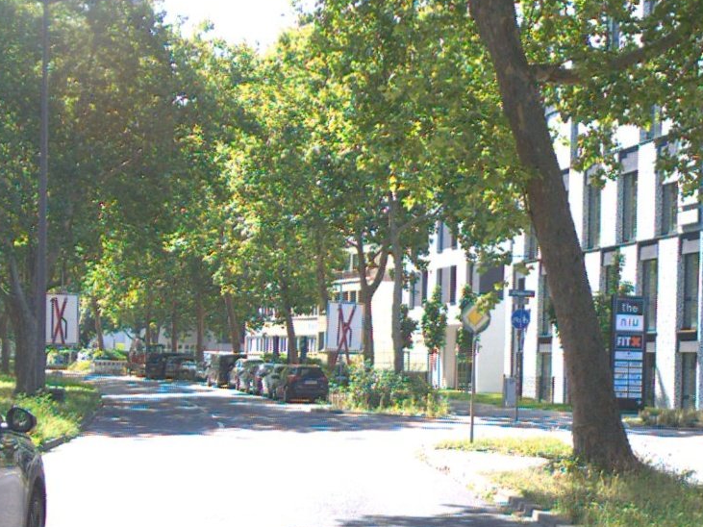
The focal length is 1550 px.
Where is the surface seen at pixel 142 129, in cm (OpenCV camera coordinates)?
(-706, -431, 5300)

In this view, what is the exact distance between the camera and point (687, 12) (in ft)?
70.7

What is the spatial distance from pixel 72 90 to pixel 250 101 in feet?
22.1

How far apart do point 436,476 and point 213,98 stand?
2778 centimetres

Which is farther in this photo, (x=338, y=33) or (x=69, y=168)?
(x=69, y=168)

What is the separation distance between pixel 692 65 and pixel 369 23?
209 inches

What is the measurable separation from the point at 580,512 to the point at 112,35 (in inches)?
1555

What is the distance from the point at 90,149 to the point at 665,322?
76.1 ft

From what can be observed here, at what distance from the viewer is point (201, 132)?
5186cm

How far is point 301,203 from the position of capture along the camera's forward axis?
65549mm

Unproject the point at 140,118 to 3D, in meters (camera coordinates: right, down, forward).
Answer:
(-7.28, -4.76, 54.33)

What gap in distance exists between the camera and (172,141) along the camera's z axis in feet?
163

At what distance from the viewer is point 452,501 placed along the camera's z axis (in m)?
18.7

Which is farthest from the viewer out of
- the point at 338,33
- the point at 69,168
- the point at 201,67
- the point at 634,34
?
the point at 201,67

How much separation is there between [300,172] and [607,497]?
1743 inches

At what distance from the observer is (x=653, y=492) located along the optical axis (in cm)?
1813

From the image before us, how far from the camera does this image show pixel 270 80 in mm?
52757

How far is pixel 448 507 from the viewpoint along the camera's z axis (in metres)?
17.7

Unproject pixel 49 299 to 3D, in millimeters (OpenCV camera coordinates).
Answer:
(-9755, 1115, 50355)

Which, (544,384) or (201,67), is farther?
(544,384)

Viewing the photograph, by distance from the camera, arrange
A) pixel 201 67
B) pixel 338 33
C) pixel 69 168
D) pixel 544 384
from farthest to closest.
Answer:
pixel 544 384 > pixel 201 67 > pixel 69 168 > pixel 338 33

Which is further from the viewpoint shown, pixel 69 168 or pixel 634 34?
pixel 69 168

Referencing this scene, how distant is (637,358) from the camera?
53.0 metres
